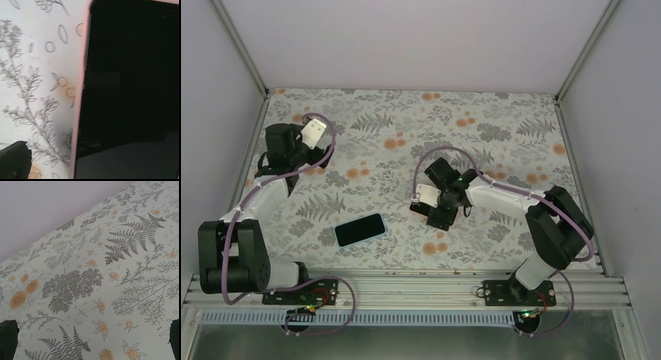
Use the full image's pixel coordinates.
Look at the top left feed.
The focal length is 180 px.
Prompt: How far is it, along the gripper's heading, from the fingertips to the phone at (138,81) in meters?
Response: 0.032

Prompt: what in-plane offset gets the end effector aligned with the phone at (138,81) in the wrist cam view
Use meters.
Response: right: 0.014, up: 0.026

